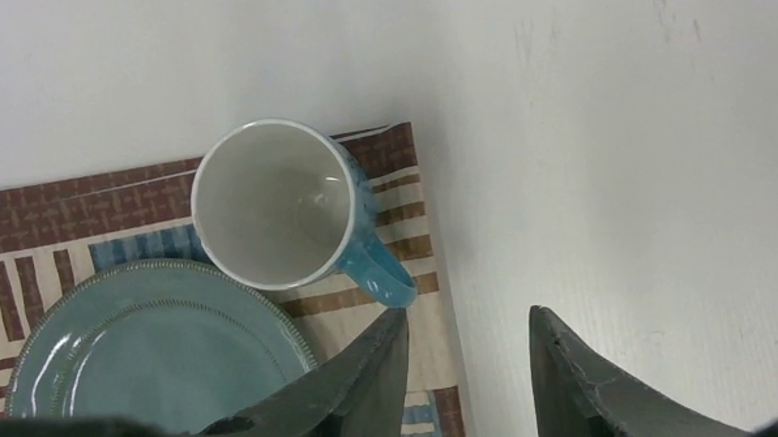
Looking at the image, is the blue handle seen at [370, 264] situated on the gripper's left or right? Left, as far as I can tell.
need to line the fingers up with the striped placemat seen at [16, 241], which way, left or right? The answer is left.
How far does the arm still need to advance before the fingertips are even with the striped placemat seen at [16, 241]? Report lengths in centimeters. Approximately 16.6 centimeters.
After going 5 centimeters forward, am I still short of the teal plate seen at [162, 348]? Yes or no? Yes.
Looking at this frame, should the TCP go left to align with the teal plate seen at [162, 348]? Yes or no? Yes.
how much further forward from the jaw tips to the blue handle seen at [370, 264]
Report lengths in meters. 0.094 meters from the fingertips.
